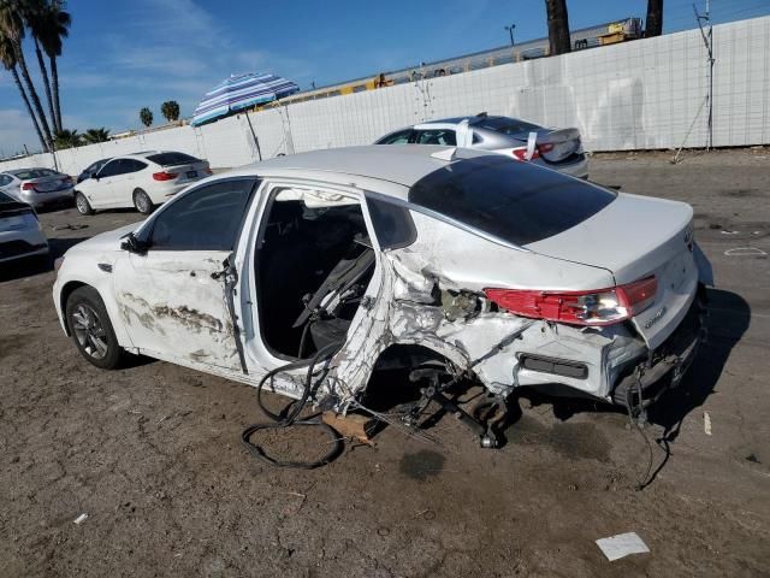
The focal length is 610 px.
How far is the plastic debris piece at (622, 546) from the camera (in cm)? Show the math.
Endpoints: (595, 542), (649, 550)
Physical size ≈ 22.8 cm
Size in pixels = sqrt((649 - 595)^2 + (550 - 542)^2) = 55 px
Depth = focal length * physical size / size in pixels = 610 * 22.8 / 55 = 252.9 cm
